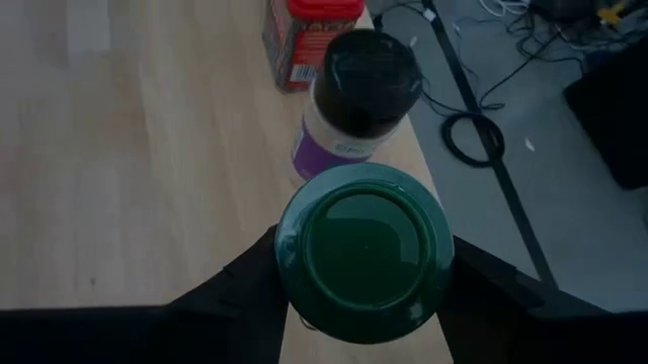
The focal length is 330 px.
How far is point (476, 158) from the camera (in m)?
1.51
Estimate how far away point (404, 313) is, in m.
0.08
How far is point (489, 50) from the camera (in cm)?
176.9
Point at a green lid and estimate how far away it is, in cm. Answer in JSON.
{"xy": [366, 251], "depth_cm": 7.9}
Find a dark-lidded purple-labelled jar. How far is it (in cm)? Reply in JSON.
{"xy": [356, 106], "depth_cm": 14.0}
